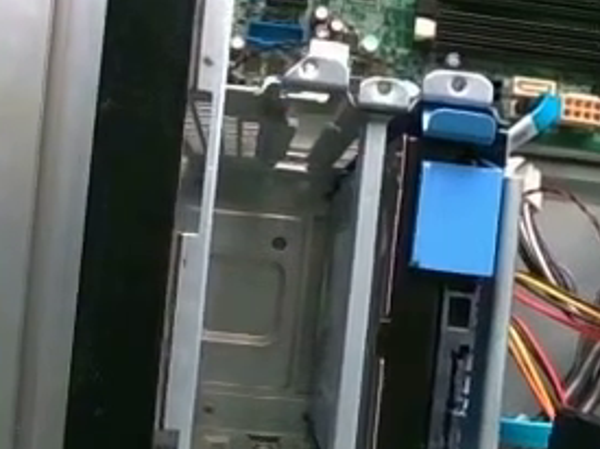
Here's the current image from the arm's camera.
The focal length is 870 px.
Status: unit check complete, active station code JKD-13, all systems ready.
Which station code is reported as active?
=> JKD-13
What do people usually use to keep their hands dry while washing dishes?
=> Rubber gloves
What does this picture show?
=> It shows the inside of a computer case, with metal drive bays, a green circuit board at the top and coloured cables on the right.
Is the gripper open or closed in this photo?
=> It can't be told, because no gripper fingers are clearly visible.
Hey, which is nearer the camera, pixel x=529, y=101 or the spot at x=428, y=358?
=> The spot at x=428, y=358
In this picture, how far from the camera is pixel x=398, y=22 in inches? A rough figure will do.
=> Around 14 inches
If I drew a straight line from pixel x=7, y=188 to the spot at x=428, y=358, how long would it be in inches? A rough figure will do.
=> Around 9 inches
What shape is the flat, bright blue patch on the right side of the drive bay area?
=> It is roughly rectangular.
